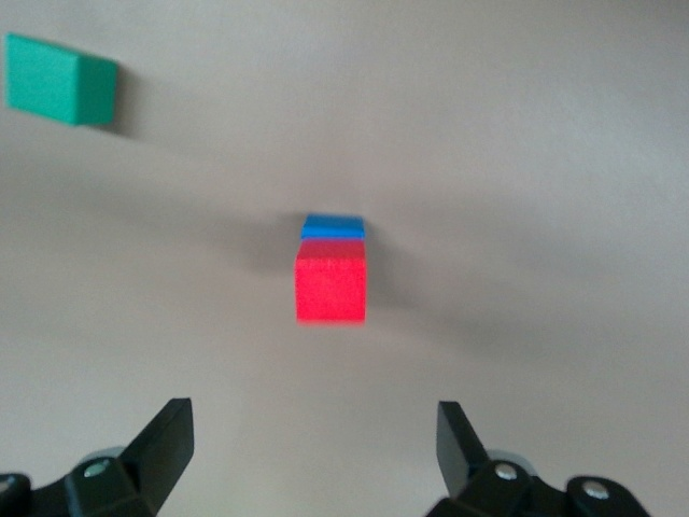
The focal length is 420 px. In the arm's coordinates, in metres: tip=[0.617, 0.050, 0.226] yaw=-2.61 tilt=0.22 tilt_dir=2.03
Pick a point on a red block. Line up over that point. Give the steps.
Red block: at (331, 288)
Spot straight below the gripper: (332, 285)
Gap right in the image ≈ -0.001 m
Gap up in the image ≈ -0.002 m
Image right, in the arm's axes = (cos(yaw), sin(yaw)) = (cos(-2.61), sin(-2.61)) = (-0.862, -0.507)
Image up, in the arm's axes = (-sin(yaw), cos(yaw)) = (0.507, -0.862)
Move = gap right × image right + gap up × image up = -0.001 × (-0.862, -0.507) + (-0.002) × (0.507, -0.862) = (0.000, 0.002) m
New position = tip + move = (0.617, 0.050) + (0.000, 0.002) = (0.617, 0.052) m
Length of the move = √(0.000² + 0.002²) = 0.002 m
Lined up already (within 0.02 m)? 0.002 < 0.02, so yes
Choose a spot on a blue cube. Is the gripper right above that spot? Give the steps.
Blue cube: at (333, 226)
Spot straight below the gripper: (332, 285)
Gap right in the image ≈ -0.001 m
Gap up in the image ≈ 0.026 m
Image right, in the arm's axes = (cos(yaw), sin(yaw)) = (cos(-2.61), sin(-2.61)) = (-0.862, -0.507)
Image up, in the arm's axes = (-sin(yaw), cos(yaw)) = (0.507, -0.862)
Move = gap right × image right + gap up × image up = -0.001 × (-0.862, -0.507) + 0.026 × (0.507, -0.862) = (0.014, -0.022) m
New position = tip + move = (0.617, 0.050) + (0.014, -0.022) = (0.631, 0.028) m
Length of the move = √(0.014² + (-0.022)²) = 0.026 m
Lined up (within 0.02 m)? 0.026 ≥ 0.02, so no
